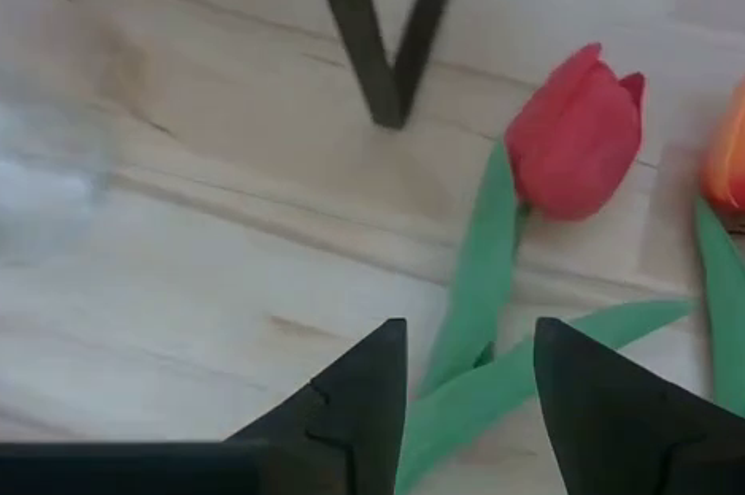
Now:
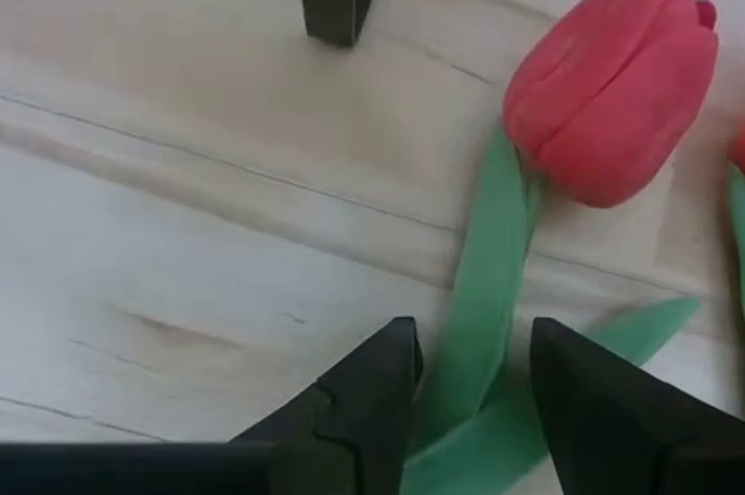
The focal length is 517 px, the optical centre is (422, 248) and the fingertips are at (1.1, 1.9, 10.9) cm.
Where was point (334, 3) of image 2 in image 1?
[385, 97]
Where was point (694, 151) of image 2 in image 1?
[670, 183]
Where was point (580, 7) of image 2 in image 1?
[546, 82]
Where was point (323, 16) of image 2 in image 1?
[380, 108]
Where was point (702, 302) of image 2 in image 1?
[678, 302]
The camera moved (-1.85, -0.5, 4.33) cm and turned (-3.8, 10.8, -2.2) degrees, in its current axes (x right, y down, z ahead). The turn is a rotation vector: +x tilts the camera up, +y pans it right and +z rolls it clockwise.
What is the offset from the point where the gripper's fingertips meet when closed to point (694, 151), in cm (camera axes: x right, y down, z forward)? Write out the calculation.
In image 1: (670, 183)
Lens distortion: small
Corrected for the turn = (670, 183) rotated by (3.8, -10.8, 2.2) degrees = (563, 161)
Parallax in x = 563 − 694 = -131 px
Pixels from centre = 563 − 422 = 141 px
Depth = (focal length × move right − pixels from centre × move ahead) ÷ parallax = (517 × (-1.85) − 141 × 4.33) ÷ (-131) = (-956.45 − 610.53) ÷ (-131) = -1566.98 ÷ (-131) = 12.0 cm
Right of the camera = (x − centre x) × depth ÷ focal length = (694 − 422) × 12.0 ÷ 517 = 6.3 cm
Down from the camera = (y − centre y) × depth ÷ focal length = (151 − 248) × 12.0 ÷ 517 = -2.3 cm
Offset = (right, down, depth) − fingertips = (6.3, -2.3, 12.0) − (1.1, 1.9, 10.9) = (5.2, -4.2, 1.1) cm
Would closing now pinch that exact spot? no
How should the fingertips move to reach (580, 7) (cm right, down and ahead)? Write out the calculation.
In image 1: (546, 82)
Lens distortion: small
Corrected for the turn = (546, 82) rotated by (3.8, -10.8, 2.2) degrees = (455, 52)
Parallax in x = 455 − 580 = -125 px
Pixels from centre = 455 − 422 = 33 px
Depth = (focal length × move right − pixels from centre × move ahead) ÷ parallax = (517 × (-1.85) − 33 × 4.33) ÷ (-125) = (-956.45 − 142.89) ÷ (-125) = -1099.34 ÷ (-125) = 8.8 cm
Right of the camera = (x − centre x) × depth ÷ focal length = (580 − 422) × 8.8 ÷ 517 = 2.7 cm
Down from the camera = (y − centre y) × depth ÷ focal length = (7 − 248) × 8.8 ÷ 517 = -4.1 cm
Offset = (right, down, depth) − fingertips = (2.7, -4.1, 8.8) − (1.1, 1.9, 10.9) = (1.6, -6.0, -2.1) cm
Would closing now pinch that exact spot? no
